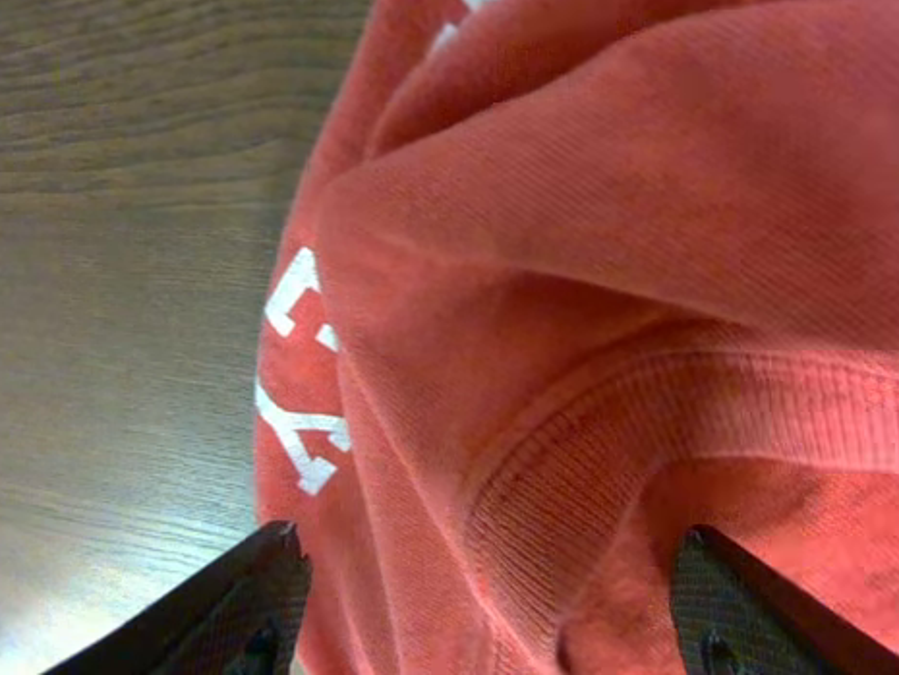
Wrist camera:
**Question:** Measured only along the gripper's pointing direction, how far away from the fingertips is the red shirt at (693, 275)? Roughly is fine.
**Answer:** 12 millimetres

**Question:** need to line the fingers up with the red shirt, which way, left or right?
**Answer:** Right

**Question:** Robot, how far up or down in your own frame do you need to shift to line up with the red shirt? Roughly is fine.
**Answer:** Up: 40 millimetres

